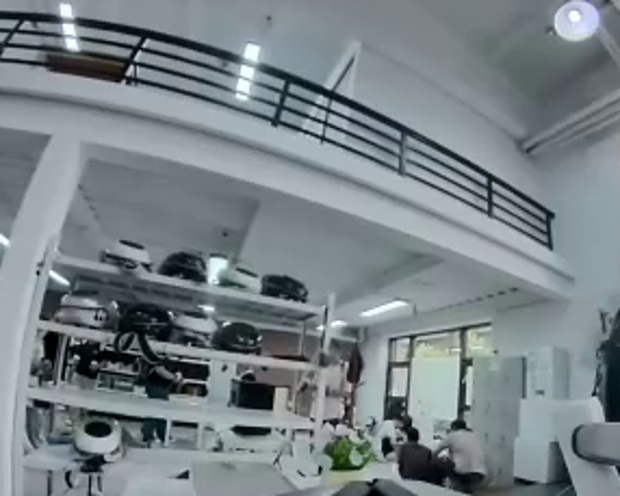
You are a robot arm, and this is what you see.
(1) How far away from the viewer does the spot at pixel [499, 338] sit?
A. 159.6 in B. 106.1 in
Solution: A
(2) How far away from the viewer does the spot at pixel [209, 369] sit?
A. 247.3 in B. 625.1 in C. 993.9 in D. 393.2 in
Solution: A
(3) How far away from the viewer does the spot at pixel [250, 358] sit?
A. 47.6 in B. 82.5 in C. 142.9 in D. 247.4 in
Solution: B
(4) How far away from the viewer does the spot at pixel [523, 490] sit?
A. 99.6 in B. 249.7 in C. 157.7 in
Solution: A
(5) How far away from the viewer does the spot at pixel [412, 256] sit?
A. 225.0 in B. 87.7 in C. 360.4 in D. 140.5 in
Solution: D
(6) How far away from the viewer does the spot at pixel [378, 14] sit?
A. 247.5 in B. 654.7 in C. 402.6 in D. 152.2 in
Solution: D
